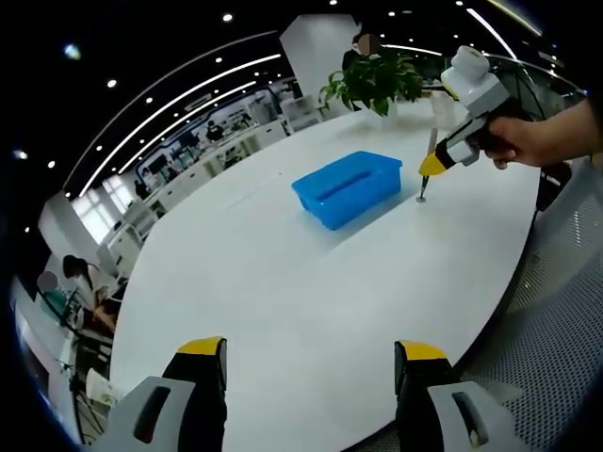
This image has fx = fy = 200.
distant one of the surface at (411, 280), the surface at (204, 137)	the surface at (204, 137)
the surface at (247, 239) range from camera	37 cm
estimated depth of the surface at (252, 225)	40 cm
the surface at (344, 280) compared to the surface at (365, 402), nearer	the surface at (365, 402)
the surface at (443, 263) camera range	20 cm
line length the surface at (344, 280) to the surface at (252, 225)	25 cm
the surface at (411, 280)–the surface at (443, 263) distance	5 cm
